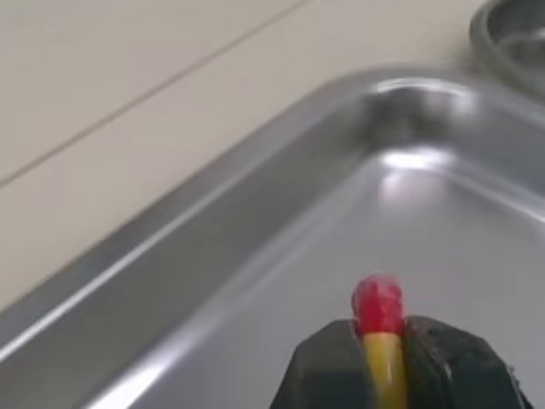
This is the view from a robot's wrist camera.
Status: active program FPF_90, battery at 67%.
Depth of the red-yellow capsule at [379, 306] from the viewer? Report lengths in inches. Roughly is fine. Just the number.
Answer: 4
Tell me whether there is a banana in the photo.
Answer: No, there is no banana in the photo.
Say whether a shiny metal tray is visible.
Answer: Yes, a shiny metal tray is visible.
Give me the range from the camera to point [453, 204]. Report lengths in inches. Roughly is fine. Just the number.
Answer: 10
the depth at point [453, 158]? Report lengths in inches. Roughly is fine. Just the number.
Answer: 10
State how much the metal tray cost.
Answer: I can't tell what the metal tray cost from a photo.
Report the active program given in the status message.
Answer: FPF_90
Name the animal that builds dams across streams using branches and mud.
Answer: The beaver builds dams across streams using branches and mud.
Where along the depth axis is point [233, 43], counting from the camera? Report lengths in inches. Roughly is fine. Just the number.
Answer: 12
